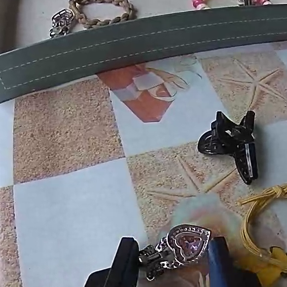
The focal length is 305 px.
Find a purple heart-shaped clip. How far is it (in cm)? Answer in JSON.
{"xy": [187, 244], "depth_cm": 13.0}
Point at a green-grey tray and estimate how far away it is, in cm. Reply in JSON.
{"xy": [170, 48], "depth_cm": 19.3}
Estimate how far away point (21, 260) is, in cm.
12.7
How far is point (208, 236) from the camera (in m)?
0.13
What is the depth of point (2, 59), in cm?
15.0
